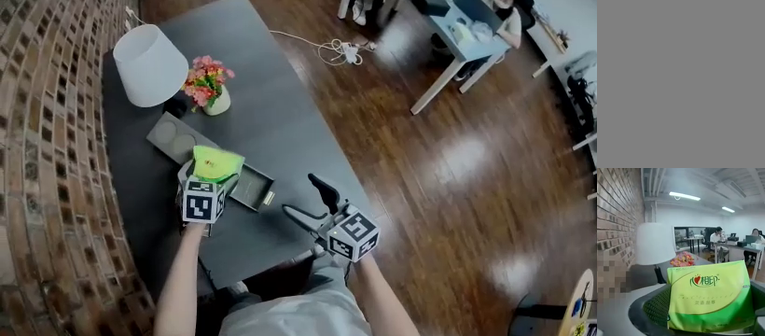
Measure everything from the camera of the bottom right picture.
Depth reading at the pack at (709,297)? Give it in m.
0.08 meters
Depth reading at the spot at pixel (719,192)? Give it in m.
1.94 meters
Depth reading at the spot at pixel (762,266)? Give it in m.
1.22 meters
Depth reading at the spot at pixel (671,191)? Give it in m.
1.91 meters
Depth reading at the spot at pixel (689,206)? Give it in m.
3.06 meters
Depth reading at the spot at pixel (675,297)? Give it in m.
0.10 meters
